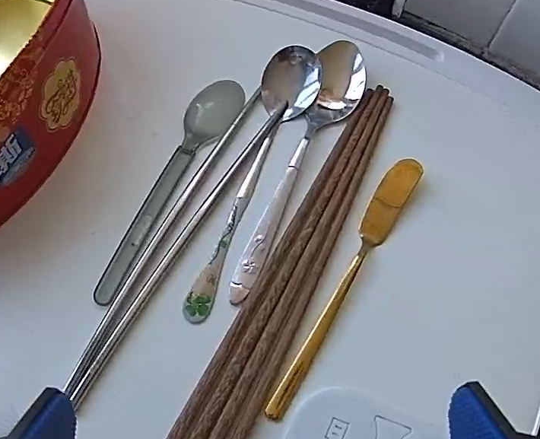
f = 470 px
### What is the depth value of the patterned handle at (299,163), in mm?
approximately 272 mm

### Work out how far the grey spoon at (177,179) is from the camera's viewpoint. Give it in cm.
approximately 26.7 cm

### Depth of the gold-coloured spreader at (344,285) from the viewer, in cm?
approximately 24.4 cm

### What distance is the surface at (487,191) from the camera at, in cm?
approximately 27.6 cm

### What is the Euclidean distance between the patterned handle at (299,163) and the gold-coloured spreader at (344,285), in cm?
approximately 7.7 cm

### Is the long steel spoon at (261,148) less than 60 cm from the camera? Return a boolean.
true

